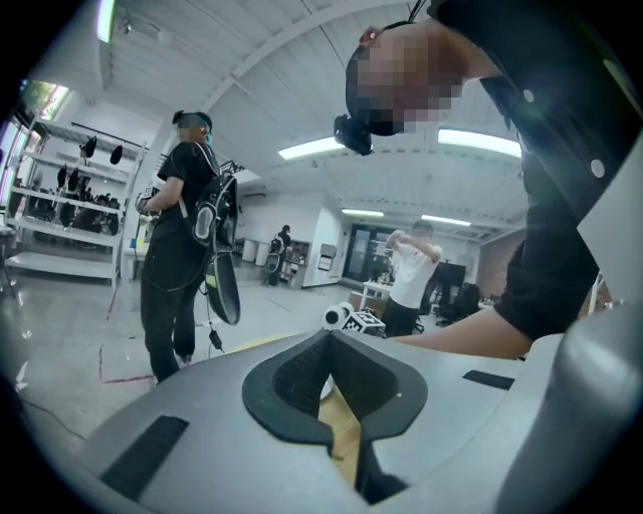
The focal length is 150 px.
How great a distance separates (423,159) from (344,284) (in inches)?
179.56

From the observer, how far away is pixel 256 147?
247.8 cm

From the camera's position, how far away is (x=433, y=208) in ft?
11.10

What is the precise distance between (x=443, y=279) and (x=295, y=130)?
5369 millimetres

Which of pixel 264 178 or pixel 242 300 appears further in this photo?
pixel 264 178

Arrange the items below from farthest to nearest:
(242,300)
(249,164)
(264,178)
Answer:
(264,178) → (249,164) → (242,300)

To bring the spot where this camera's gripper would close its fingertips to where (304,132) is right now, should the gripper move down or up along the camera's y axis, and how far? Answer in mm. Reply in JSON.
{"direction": "up", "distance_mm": 1982}

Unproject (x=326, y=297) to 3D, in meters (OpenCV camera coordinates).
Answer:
(0.039, 1.047, 3.686)

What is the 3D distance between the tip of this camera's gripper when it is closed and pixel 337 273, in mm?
5362

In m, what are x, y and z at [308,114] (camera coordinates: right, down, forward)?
(-0.210, -1.912, 1.620)

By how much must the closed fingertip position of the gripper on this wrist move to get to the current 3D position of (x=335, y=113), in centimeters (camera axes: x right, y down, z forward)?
(12.9, -189.6, 143.7)

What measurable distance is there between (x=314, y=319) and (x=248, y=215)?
462.4 centimetres

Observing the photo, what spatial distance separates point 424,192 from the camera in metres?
2.87

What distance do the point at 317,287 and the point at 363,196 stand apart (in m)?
2.92

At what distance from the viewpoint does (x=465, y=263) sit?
385.7cm

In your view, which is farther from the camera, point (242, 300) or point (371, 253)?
point (371, 253)

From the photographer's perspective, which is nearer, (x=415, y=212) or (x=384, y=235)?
(x=415, y=212)

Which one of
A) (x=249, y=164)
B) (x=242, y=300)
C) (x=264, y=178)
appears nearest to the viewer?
(x=242, y=300)

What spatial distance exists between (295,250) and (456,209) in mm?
4362

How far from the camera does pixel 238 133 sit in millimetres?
2059

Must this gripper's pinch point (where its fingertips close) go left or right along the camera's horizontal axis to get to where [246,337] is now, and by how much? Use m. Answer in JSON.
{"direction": "left", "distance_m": 0.840}

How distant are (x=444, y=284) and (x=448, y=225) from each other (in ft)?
5.98

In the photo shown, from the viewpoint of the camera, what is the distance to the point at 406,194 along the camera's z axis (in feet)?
10.54

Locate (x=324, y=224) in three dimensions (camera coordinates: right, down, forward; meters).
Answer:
(-0.012, -0.885, 4.246)

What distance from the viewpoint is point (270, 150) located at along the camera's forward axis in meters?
2.56

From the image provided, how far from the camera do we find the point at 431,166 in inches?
78.99

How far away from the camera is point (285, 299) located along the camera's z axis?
9.479 feet
